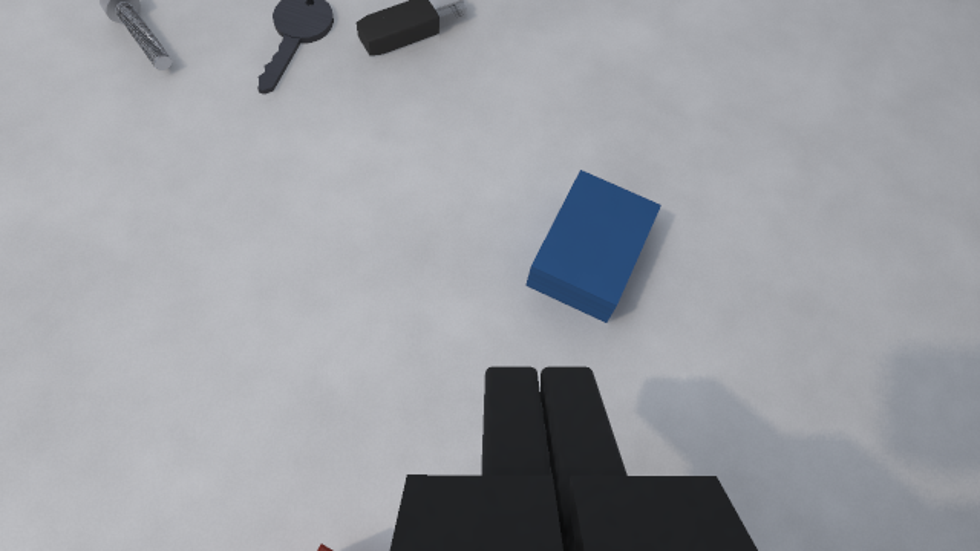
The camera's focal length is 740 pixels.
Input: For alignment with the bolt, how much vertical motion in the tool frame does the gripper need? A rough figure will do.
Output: 92 millimetres up
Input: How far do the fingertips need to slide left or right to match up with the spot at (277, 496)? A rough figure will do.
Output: 85 millimetres to the left
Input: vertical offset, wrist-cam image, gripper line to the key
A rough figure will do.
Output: 91 millimetres up
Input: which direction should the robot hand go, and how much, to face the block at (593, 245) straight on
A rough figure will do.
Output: 27 millimetres to the right, then 9 millimetres up
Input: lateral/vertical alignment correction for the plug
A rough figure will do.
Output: 50 millimetres to the left, then 95 millimetres up
